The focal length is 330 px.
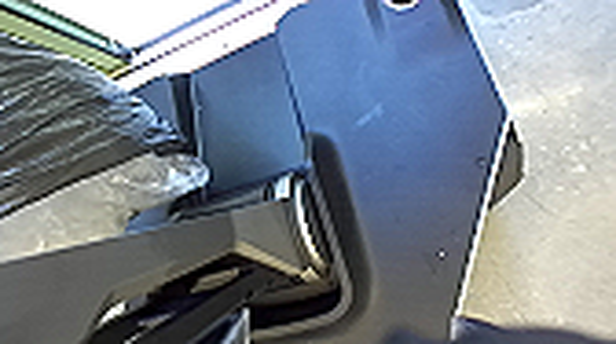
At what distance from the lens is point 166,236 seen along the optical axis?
0.194m

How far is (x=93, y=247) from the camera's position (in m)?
0.163

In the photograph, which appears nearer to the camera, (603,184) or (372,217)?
(372,217)

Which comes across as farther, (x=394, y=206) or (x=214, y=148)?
(x=214, y=148)

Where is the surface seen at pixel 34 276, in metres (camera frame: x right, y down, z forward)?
(-0.120, 0.046, 0.146)

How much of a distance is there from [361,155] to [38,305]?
0.336 meters

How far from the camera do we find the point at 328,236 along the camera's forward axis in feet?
1.254

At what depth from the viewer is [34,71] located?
0.266m

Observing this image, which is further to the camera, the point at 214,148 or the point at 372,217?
the point at 214,148

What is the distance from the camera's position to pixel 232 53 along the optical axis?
1.818 ft

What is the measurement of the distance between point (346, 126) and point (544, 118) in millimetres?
416

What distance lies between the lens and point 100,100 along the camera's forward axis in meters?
0.295

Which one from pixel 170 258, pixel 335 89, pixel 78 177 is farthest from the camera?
pixel 335 89

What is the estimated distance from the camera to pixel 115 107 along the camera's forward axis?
0.997ft

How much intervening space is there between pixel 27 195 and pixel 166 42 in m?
0.678

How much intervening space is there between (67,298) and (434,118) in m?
0.374

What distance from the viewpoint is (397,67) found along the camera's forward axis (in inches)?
16.19

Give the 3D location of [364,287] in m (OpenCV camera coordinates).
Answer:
(0.068, 0.137, 0.391)

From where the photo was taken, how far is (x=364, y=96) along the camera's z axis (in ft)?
1.382

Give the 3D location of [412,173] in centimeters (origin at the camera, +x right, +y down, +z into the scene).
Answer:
(12.4, 0.2, 39.2)

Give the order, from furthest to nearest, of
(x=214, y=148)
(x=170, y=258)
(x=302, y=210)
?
1. (x=214, y=148)
2. (x=302, y=210)
3. (x=170, y=258)

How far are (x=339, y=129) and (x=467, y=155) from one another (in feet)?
0.504

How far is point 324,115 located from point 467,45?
18.6 centimetres
